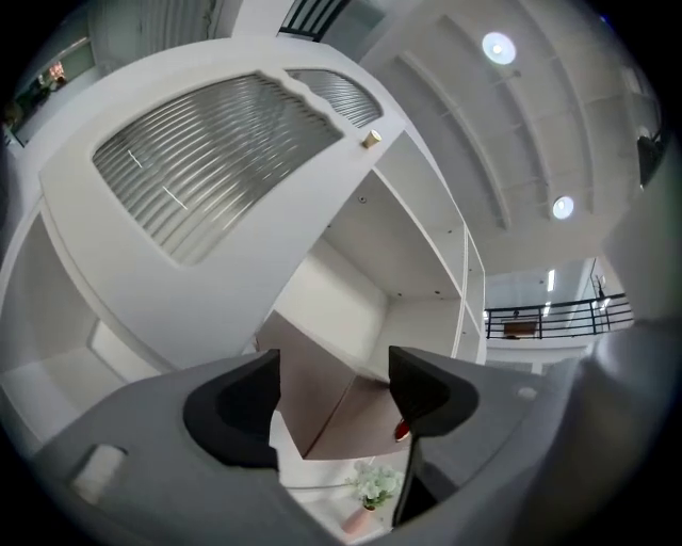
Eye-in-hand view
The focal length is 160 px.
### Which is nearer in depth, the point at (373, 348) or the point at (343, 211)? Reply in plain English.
Going with the point at (343, 211).

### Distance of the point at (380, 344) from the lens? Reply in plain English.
Somewhere near 45.7 centimeters.

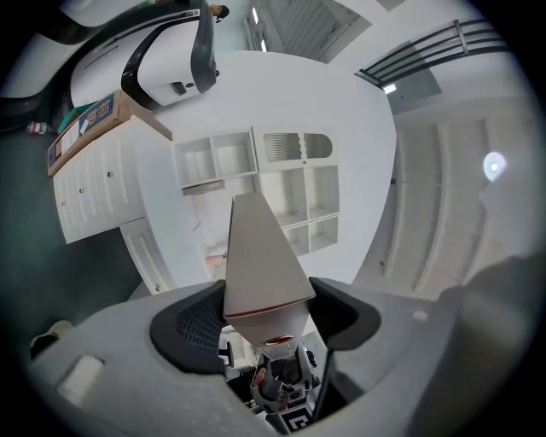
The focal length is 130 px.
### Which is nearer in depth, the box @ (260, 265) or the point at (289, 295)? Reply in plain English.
Going with the point at (289, 295).

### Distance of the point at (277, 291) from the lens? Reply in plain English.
Somewhere near 7.7 centimeters.

